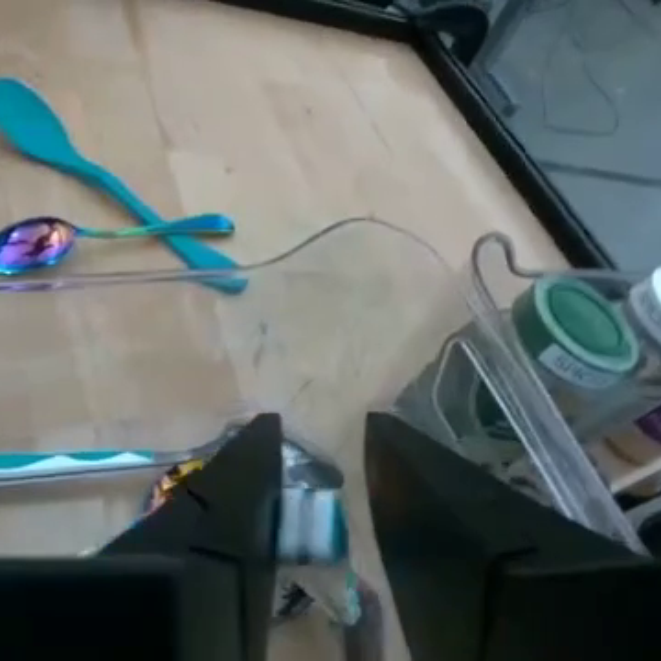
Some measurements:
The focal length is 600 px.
If this photo were turned upside down, which would then appear higher in it: the light blue spoon near 26,120 or the iridescent spoon near 30,245?
Answer: the iridescent spoon
If the light blue spoon near 26,120 were pushed farther away from the gripper in the camera view, which side of the gripper would it end up on, right or left?
Answer: left
Should a person facing the camera turn left to look at the iridescent spoon near 30,245?
Answer: no
